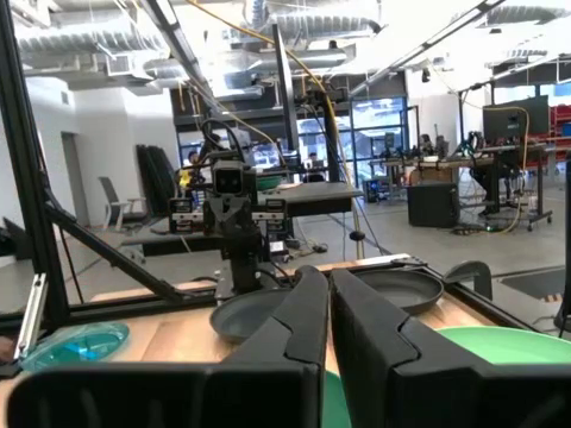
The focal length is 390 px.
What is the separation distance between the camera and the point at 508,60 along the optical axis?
5.210 metres

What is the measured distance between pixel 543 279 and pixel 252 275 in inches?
127.85

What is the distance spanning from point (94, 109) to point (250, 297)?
450.6 centimetres

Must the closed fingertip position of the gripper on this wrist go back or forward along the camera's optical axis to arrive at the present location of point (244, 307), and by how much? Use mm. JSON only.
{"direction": "forward", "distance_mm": 586}

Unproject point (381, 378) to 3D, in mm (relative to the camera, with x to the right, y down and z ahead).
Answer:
(17, 29, 66)

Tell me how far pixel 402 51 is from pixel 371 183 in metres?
1.867

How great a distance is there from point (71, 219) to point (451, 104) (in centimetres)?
570.1

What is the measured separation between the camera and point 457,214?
479.4 cm

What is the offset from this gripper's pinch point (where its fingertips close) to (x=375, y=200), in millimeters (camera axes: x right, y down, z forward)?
(1354, -226, 5715)

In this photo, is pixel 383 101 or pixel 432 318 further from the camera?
pixel 383 101

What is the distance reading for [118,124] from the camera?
175.56 inches

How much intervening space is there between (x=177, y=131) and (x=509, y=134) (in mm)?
3957

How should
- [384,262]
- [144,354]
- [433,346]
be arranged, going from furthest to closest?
1. [384,262]
2. [144,354]
3. [433,346]

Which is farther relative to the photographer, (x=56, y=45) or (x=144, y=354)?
(x=56, y=45)

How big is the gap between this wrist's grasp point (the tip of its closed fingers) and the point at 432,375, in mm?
57

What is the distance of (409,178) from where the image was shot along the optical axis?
5.202m

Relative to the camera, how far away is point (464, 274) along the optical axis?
28.80 inches

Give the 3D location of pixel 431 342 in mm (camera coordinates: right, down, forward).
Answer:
(25, 22, 64)

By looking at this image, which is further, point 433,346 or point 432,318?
point 432,318

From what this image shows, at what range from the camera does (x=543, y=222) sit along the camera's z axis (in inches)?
189.99

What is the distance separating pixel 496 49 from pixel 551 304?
4007 mm

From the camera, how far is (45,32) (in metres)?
3.521

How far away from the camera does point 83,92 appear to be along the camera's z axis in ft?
14.561

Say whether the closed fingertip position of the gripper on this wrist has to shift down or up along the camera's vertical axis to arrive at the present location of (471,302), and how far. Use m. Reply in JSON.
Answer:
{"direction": "down", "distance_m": 0.138}

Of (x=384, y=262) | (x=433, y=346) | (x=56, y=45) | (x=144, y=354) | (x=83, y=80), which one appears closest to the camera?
(x=433, y=346)

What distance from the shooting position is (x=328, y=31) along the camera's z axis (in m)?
4.219

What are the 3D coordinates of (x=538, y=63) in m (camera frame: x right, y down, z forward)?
(3.460, -2.059, 5.121)
